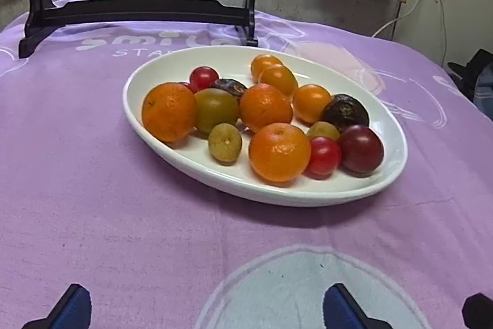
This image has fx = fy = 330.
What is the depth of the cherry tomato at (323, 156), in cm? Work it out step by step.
Actual span ≈ 3.2 cm
Edge pixels: (319, 179), (327, 137)
Span in the image = √((327 − 319)² + (179 − 137)²) = 43 px
Distance = focal length × actual span / span in the image = 330 × 3.2 / 43 = 24.6 cm
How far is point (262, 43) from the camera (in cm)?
46.4
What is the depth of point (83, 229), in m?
0.196
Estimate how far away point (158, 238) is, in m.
0.197
